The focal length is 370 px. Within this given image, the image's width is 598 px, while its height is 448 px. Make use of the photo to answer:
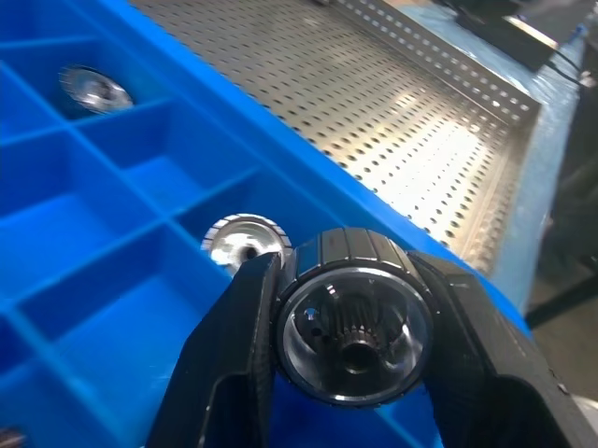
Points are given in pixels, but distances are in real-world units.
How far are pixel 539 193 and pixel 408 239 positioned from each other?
0.973 feet

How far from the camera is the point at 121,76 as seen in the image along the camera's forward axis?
19.6cm

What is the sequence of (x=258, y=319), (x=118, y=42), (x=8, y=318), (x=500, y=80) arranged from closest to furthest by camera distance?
(x=258, y=319) → (x=8, y=318) → (x=118, y=42) → (x=500, y=80)

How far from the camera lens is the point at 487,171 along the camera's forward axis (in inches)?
13.70

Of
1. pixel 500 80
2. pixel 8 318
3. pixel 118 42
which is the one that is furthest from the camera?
pixel 500 80

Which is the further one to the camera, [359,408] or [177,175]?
[177,175]

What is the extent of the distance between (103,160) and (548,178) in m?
0.43

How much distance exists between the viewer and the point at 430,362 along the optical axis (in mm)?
74

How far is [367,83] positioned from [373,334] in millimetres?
366

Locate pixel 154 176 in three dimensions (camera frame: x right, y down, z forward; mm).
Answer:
(-72, -25, 184)

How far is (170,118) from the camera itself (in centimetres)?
18.4

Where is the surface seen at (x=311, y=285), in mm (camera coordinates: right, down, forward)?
(2, 12, 73)

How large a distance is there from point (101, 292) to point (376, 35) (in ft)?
1.67

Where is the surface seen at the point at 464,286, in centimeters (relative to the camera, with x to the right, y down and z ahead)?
(3.3, 1.2, 7.4)

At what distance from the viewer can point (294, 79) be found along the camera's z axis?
337 millimetres

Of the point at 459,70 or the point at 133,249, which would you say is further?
the point at 459,70

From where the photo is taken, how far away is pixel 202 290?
144 mm

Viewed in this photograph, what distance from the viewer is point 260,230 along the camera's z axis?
160 millimetres

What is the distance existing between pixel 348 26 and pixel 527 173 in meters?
0.29

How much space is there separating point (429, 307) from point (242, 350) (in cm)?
3.7

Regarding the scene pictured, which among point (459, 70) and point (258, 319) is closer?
point (258, 319)

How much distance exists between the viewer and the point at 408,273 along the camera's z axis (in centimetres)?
7.1

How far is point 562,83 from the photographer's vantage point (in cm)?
66.2
